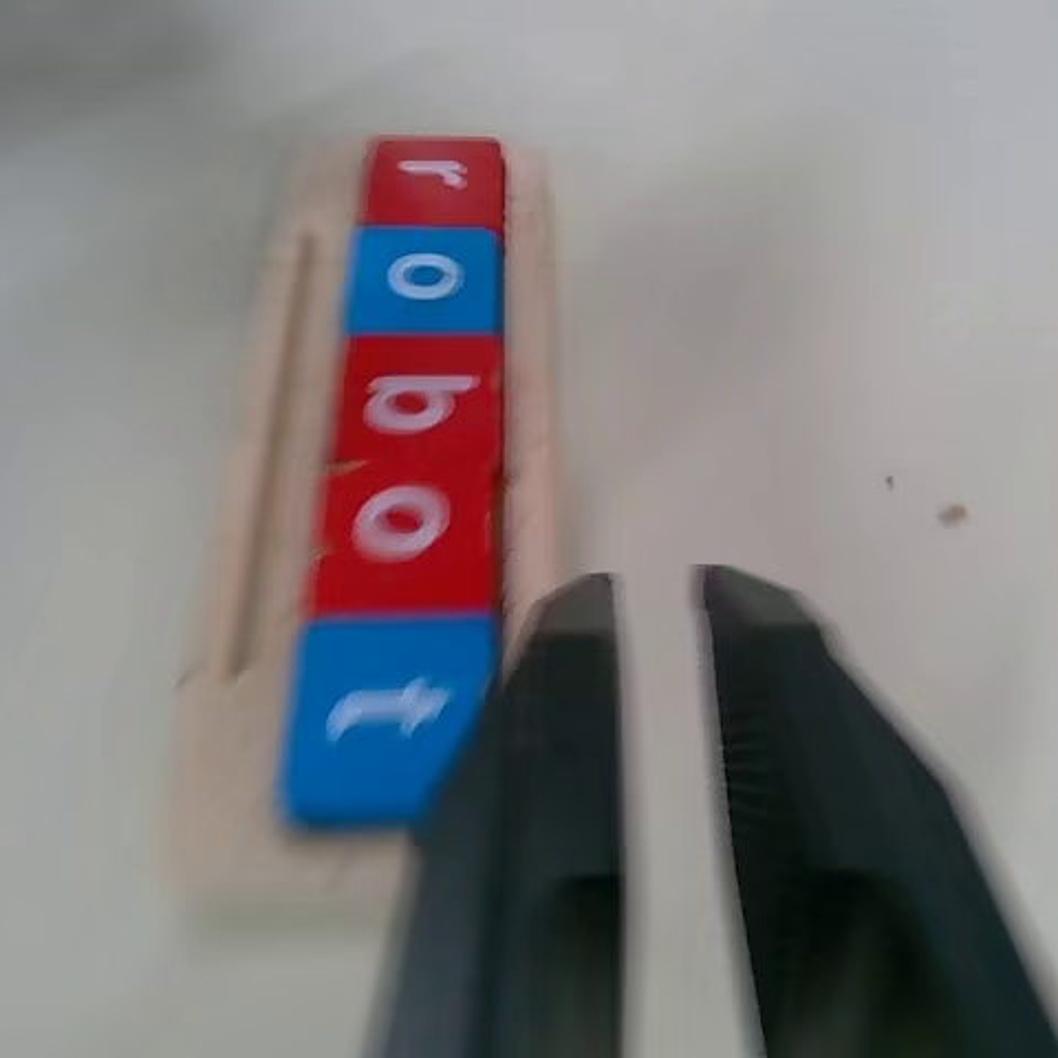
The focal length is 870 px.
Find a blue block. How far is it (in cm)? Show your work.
Position in the image: (389, 693)
Edges: (389, 620), (389, 823)
Apparent span = 823 - 620 = 203 px
Physical span ≈ 2.7 cm
Depth = focal length × physical span / apparent span = 870 × 2.7 / 203 = 11.6 cm
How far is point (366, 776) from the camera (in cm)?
11.0
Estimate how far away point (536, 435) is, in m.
0.152
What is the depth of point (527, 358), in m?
0.162
